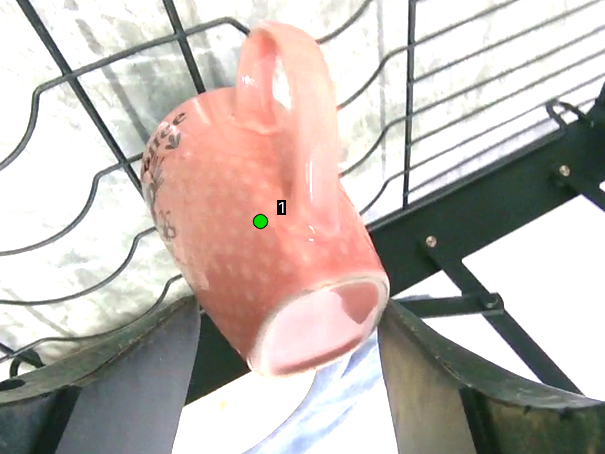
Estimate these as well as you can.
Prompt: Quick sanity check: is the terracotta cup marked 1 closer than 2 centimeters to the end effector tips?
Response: no

